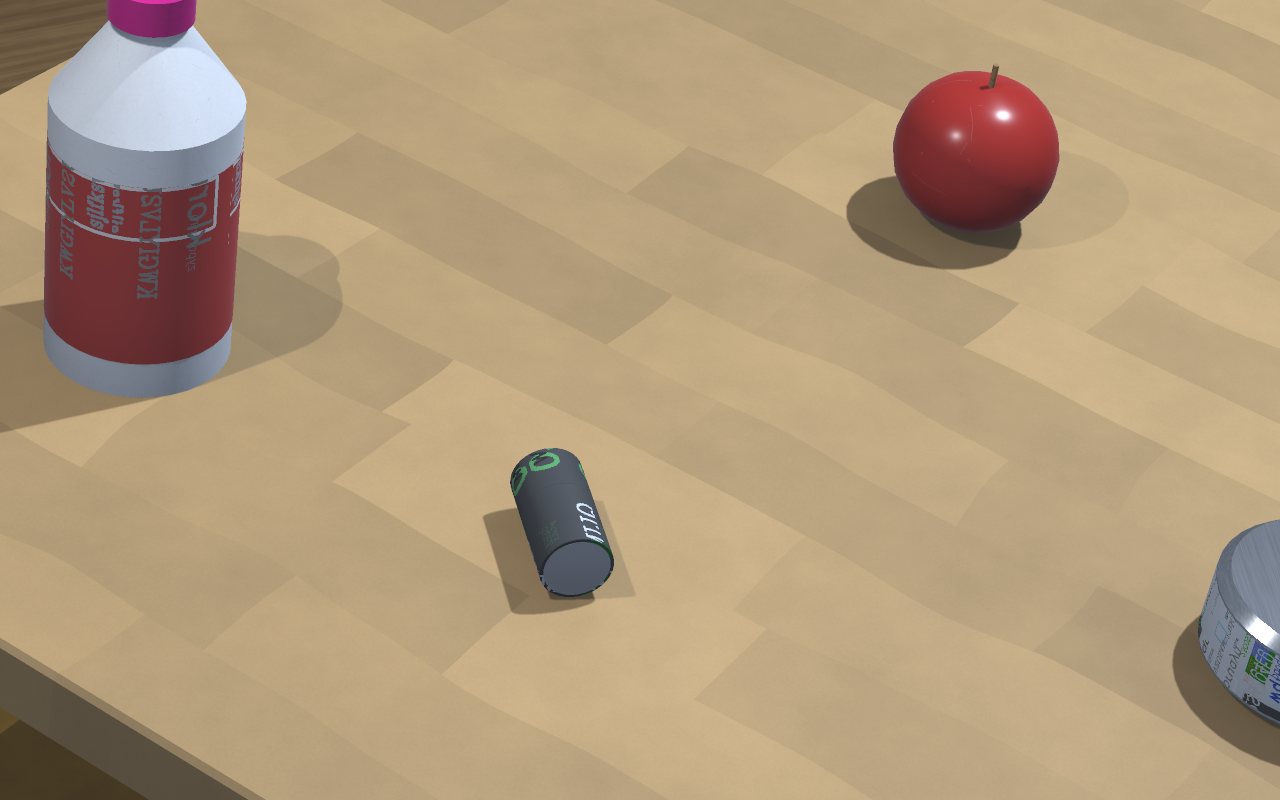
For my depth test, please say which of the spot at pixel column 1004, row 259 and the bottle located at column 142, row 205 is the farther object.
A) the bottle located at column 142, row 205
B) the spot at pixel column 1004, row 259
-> B
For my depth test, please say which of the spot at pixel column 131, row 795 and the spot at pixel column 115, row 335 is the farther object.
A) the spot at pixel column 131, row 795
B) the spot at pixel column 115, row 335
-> A
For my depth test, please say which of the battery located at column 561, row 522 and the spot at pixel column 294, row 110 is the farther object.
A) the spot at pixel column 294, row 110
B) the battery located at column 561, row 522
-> A
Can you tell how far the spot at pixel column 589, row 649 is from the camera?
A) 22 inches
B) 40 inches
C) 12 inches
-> B
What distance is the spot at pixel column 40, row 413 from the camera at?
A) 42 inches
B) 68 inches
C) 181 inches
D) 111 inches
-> A
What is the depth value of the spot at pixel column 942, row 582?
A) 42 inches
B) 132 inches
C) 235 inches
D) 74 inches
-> A
